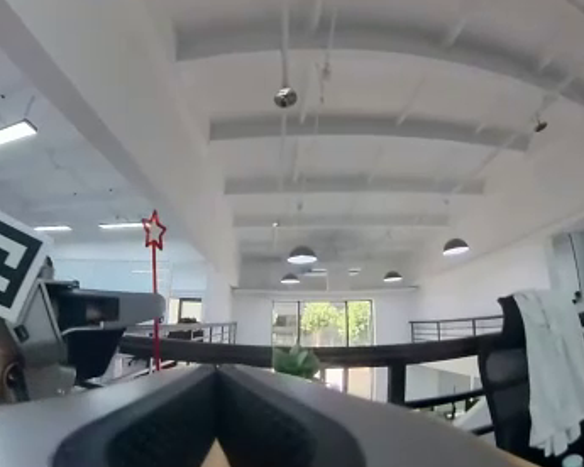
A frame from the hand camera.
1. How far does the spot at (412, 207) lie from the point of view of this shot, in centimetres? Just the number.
592.0
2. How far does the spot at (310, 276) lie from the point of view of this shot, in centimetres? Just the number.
728.8
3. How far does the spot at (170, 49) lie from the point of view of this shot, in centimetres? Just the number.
197.2
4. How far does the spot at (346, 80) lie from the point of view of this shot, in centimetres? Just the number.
291.1
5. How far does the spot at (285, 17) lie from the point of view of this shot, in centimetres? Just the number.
149.5
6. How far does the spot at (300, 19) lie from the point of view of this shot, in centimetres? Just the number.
206.9
